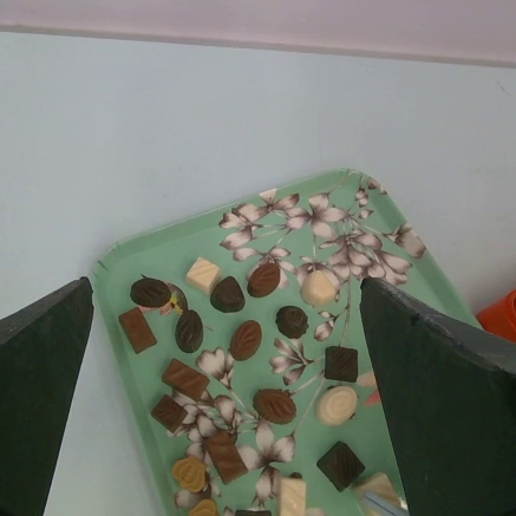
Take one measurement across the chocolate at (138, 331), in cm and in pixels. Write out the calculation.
Real size ≈ 3.5 cm
Edges: (128, 311), (146, 347)
Size in the image = √((146 - 128)² + (347 - 311)²) = 40 px
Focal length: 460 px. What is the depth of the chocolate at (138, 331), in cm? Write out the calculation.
Distance = focal length × real size / size in the image = 460 × 3.5 / 40 = 40.2 cm
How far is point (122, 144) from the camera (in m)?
0.51
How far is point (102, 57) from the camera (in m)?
0.58
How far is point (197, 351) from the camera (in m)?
0.40
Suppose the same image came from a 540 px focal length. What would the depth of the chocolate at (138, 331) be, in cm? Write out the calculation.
Distance = focal length × real size / size in the image = 540 × 3.5 / 40 = 47.2 cm
